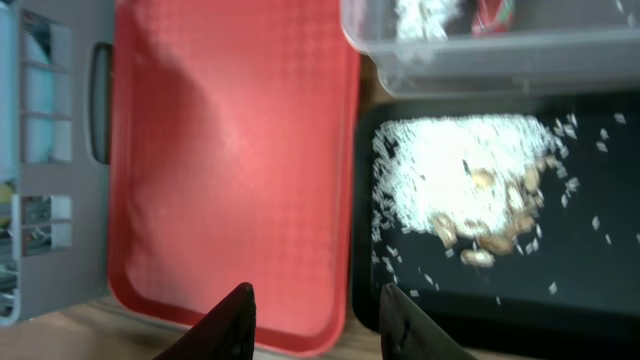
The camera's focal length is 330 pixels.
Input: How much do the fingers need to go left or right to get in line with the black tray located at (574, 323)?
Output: 198 mm right
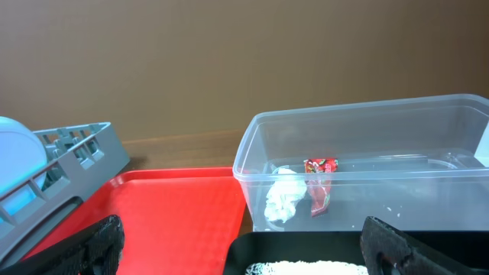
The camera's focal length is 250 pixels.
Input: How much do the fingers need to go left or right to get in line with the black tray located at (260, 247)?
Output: 20 mm right
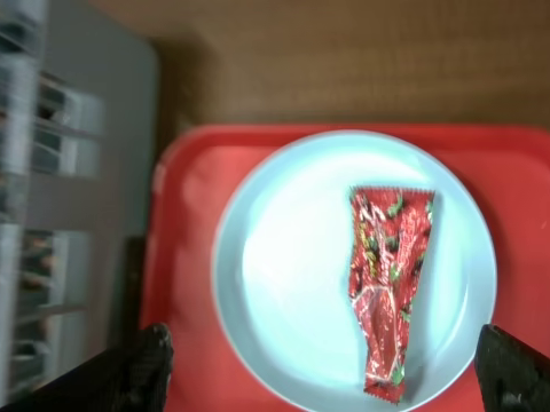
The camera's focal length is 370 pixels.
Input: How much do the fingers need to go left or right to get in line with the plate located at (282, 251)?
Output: 30 mm left
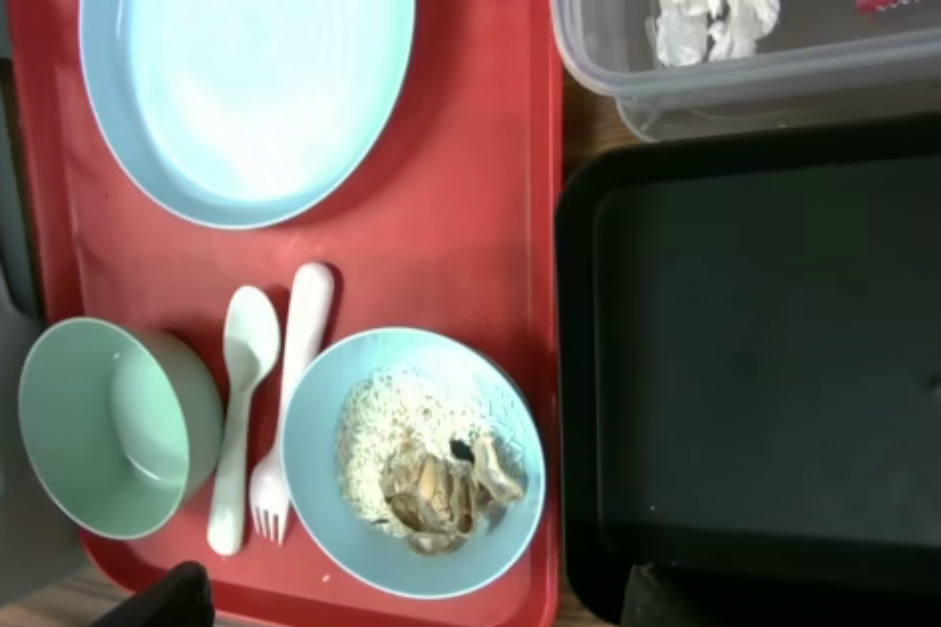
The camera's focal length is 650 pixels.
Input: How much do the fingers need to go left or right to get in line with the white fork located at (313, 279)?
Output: 52 mm left
